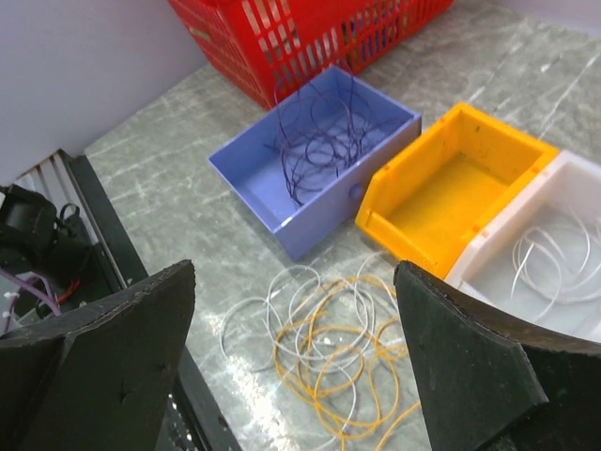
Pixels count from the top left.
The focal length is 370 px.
[request] OK, so which way does the blue bin seen at (249, 163) need to be slid to line up with the gripper, left or right in this view?
[reply] right
[request] Quick one: left or right to back the gripper off from the yellow bin seen at (430, 199)?
[reply] left
